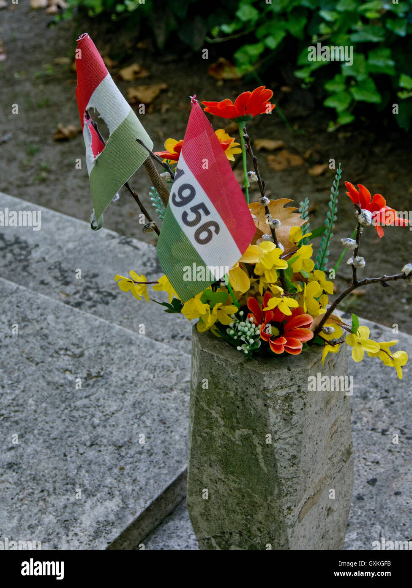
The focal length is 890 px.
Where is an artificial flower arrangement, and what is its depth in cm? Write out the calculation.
Position in the image: (279, 263)
Endpoints: (204, 103), (399, 375)
Size in pixels = √((399 − 204)² + (375 − 103)²) = 335 px
Actual size ≈ 37.4 cm
Distance = focal length × actual size / size in pixels = 890 × 37.4 / 335 = 99.4 cm
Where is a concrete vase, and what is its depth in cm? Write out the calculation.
Position in the image: (268, 449)
Endpoints: (243, 354), (287, 548)
Size in pixels = √((287 − 243)² + (548 − 354)²) = 199 px
Actual size ≈ 23.8 cm
Distance = focal length × actual size / size in pixels = 890 × 23.8 / 199 = 106.4 cm
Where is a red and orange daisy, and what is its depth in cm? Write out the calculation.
Position in the image: (243, 105)
Endpoints: (205, 111), (270, 99)
Size in pixels = √((270 − 205)² + (111 − 99)²) = 66 px
Actual size ≈ 7.0 cm
Distance = focal length × actual size / size in pixels = 890 × 7.0 / 66 = 94.4 cm
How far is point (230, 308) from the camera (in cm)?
98.9
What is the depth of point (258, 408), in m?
1.011
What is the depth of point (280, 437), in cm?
101.5
